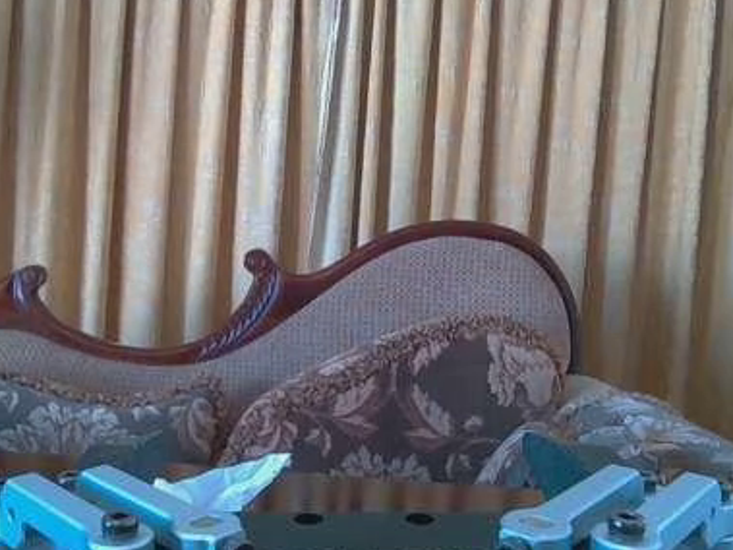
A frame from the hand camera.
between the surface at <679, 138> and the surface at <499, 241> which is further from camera The surface at <679, 138>
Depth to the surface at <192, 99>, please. 2.3 metres
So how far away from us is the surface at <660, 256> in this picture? 2.5 metres
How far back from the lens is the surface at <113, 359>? 1.8 metres
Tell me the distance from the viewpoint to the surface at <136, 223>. 2.3 metres
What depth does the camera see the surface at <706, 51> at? 2.5 metres
